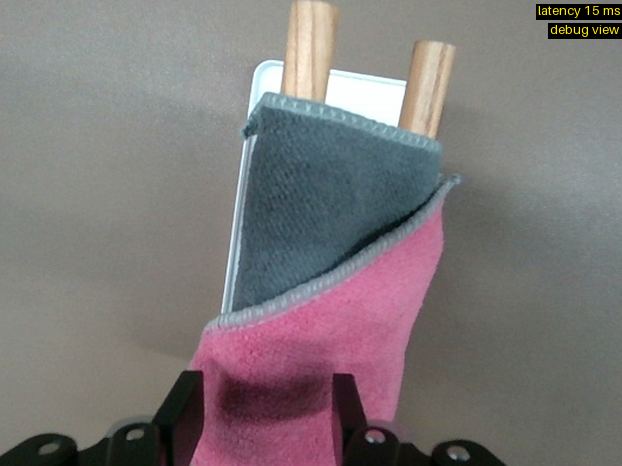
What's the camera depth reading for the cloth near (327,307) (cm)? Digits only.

15.1

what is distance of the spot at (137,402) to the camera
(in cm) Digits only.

30.6

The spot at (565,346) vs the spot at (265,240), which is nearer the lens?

spot at (265,240)

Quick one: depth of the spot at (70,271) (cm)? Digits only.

28.9

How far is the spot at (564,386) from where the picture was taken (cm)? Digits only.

29.9

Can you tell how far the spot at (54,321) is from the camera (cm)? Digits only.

29.6

